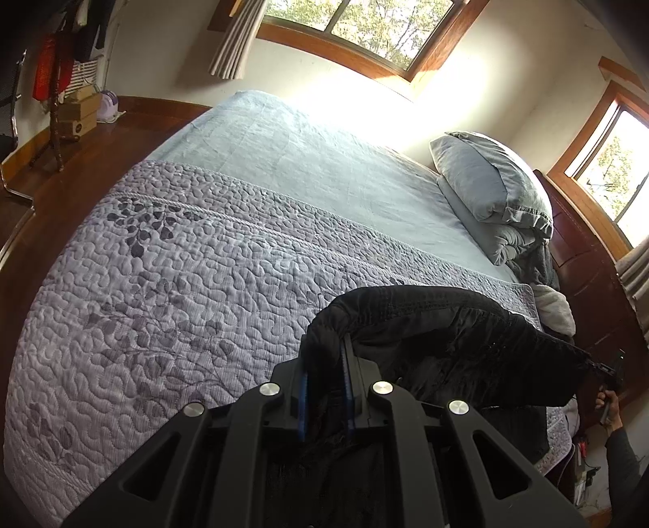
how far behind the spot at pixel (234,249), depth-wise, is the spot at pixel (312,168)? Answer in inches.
13.6

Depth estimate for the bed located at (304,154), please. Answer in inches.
30.6

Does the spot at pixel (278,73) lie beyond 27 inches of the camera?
yep

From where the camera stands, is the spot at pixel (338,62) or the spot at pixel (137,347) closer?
spot at pixel (137,347)

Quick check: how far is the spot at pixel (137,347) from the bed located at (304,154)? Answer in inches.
29.8

